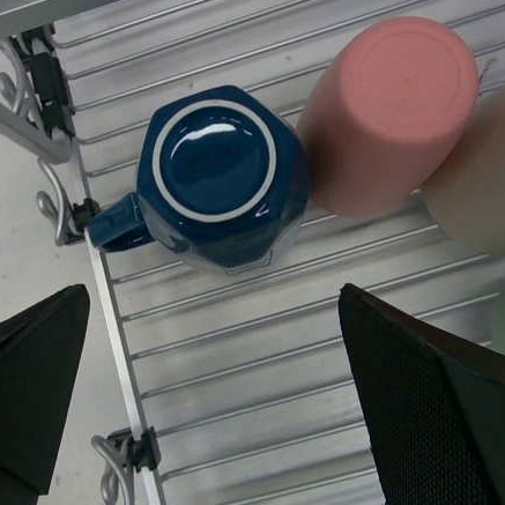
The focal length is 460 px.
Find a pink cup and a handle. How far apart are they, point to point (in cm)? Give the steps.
Pink cup: pixel (388, 109), depth ~ 17.0 cm
Handle: pixel (117, 230), depth ~ 21.7 cm
Offset in the image plane ~ 12.1 cm
Depth offset = 21.7 - 17.0 = 4.7 cm
Distance = sqrt(offset in the image plane**2 + depth offset**2) = sqrt(12.1**2 + 4.7**2) = 13.0 cm
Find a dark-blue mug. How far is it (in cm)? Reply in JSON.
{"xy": [220, 195], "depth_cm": 16.7}
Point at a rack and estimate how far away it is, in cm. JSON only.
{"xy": [232, 365], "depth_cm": 31.1}
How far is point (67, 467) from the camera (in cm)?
31.4
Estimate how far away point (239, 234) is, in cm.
17.3
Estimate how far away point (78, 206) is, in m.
0.264
